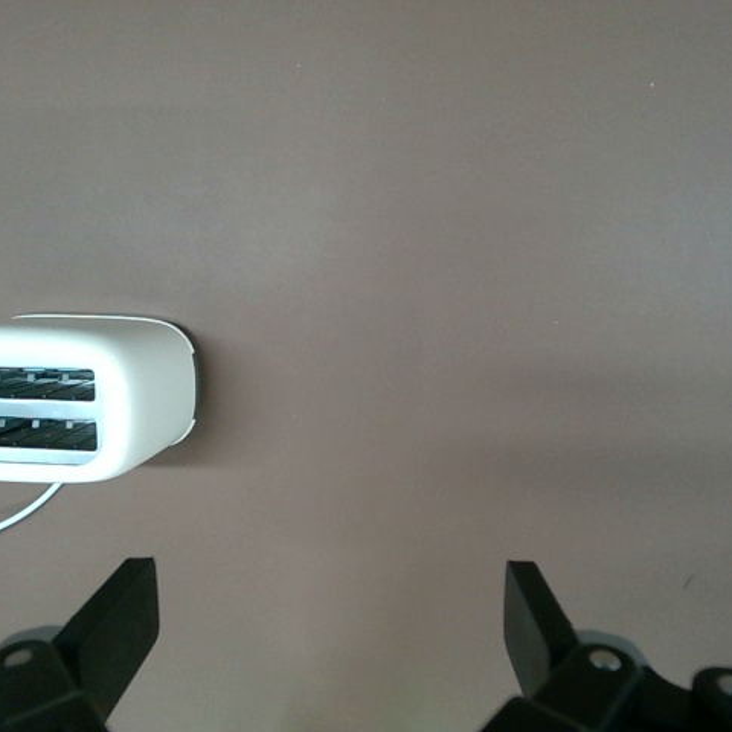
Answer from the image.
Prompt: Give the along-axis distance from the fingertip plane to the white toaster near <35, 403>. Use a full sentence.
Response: The forward offset of the white toaster near <35, 403> from the gripper's fingertips along the tool axis is 33.4 centimeters.

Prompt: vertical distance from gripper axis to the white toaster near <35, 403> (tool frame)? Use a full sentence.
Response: The TCP, moving up or down in the tool frame to center on the white toaster near <35, 403>, needs to go 0.7 centimeters up.

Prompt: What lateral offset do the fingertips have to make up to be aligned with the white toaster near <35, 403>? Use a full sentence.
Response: The lateral shift required before the jaws line up with the white toaster near <35, 403> is 27.1 centimeters to the left.

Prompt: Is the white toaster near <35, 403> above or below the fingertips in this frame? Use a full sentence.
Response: The white toaster near <35, 403> appears above the fingertips in the frame.

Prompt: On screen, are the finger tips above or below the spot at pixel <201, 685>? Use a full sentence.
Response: The finger tips appear above the spot at pixel <201, 685> in the shot.

